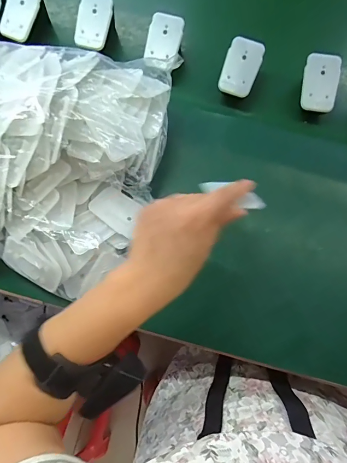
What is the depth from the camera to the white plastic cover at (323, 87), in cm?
41.4
